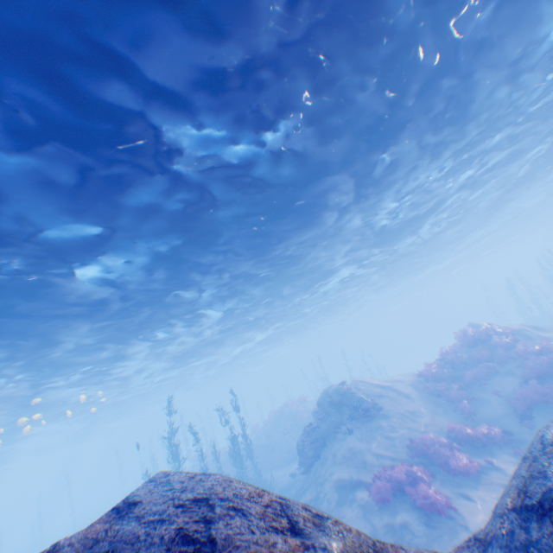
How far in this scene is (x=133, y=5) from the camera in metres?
5.00

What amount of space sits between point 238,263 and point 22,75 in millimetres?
10944

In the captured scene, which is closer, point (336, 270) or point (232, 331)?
point (336, 270)

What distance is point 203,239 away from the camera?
39.9ft

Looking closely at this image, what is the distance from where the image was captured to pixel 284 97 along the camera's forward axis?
7.75 metres

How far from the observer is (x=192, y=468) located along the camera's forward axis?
95.7 feet

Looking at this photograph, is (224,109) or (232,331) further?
(232,331)

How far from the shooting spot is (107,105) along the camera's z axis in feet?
20.4

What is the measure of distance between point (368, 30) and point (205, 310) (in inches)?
675

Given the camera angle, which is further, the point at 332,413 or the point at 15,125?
the point at 332,413

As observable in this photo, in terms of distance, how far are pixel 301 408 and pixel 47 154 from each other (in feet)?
96.6

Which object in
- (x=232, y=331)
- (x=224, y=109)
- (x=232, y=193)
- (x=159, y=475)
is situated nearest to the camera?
(x=159, y=475)

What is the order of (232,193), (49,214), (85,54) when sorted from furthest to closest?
(232,193), (49,214), (85,54)

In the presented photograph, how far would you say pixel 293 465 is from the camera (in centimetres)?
2294

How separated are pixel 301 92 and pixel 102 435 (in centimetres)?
8094

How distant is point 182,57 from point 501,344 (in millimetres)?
20871

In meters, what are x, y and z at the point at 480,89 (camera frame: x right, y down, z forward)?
(7.94, -7.27, 10.74)

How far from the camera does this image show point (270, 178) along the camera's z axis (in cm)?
1043

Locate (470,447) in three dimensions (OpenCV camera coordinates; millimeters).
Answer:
(8682, 7638, 12375)

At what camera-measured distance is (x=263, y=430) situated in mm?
29016

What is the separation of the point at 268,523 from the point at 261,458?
27736mm

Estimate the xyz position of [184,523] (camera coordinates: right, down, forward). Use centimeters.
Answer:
(-110, 296, 331)

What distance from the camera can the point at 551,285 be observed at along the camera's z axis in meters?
39.6
